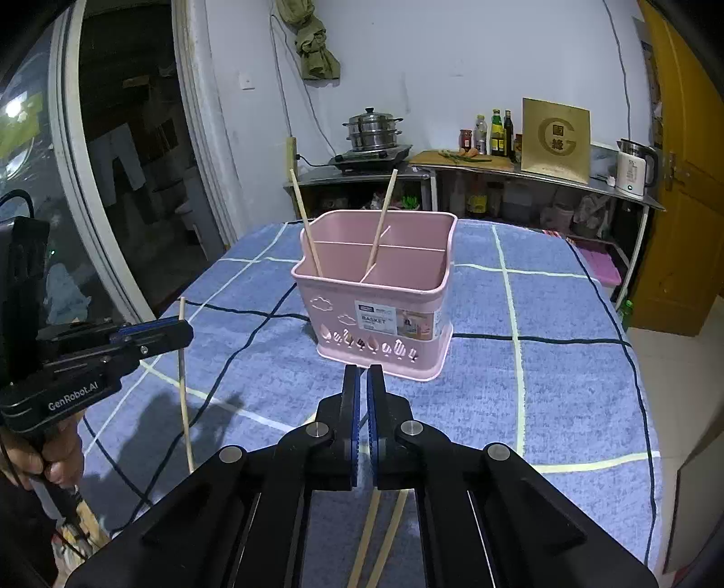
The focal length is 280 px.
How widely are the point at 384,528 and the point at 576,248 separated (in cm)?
56.1

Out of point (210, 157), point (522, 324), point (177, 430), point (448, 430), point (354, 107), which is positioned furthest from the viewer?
point (354, 107)

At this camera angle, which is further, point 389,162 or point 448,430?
point 389,162

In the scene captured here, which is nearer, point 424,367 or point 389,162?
point 424,367

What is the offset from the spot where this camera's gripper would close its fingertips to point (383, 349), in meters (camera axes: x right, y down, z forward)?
(0.022, 0.009, 0.146)

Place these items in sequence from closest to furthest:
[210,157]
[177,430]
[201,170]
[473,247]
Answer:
[177,430] → [473,247] → [210,157] → [201,170]

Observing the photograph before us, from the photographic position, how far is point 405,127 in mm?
1349

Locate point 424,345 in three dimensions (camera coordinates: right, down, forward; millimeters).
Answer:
(59, 38, 248)

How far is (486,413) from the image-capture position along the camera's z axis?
0.739ft

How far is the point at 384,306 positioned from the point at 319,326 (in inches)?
3.66

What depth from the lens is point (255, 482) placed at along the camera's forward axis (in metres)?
0.06

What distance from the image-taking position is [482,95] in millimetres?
1049

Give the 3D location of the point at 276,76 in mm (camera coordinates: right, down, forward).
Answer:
(-437, -1180, 1039)

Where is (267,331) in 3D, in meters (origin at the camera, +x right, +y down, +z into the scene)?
(-0.126, 0.038, 0.365)

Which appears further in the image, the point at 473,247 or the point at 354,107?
the point at 354,107

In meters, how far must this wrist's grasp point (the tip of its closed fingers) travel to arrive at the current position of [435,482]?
0.08

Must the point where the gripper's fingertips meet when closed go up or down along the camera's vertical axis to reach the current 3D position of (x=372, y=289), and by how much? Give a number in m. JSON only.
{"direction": "up", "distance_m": 0.048}

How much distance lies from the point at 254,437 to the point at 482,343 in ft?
0.87

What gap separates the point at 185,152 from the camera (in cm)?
214.1

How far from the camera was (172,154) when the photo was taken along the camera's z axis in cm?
219.8

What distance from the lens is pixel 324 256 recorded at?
29.0 cm

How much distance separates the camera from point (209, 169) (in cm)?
105.0

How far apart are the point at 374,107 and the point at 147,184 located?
2635 mm

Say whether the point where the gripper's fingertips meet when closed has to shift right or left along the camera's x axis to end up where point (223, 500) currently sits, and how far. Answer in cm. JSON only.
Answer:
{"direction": "left", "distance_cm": 3.4}

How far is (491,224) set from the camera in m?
0.51

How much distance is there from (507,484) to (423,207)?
4.050ft

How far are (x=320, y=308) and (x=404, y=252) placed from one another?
0.326 feet
